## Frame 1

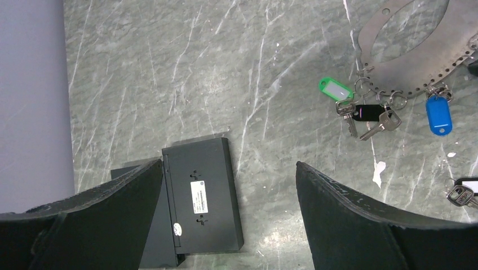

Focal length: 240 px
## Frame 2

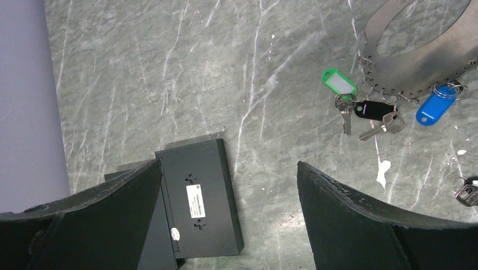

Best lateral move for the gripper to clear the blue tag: left.
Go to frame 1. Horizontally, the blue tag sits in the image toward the right.
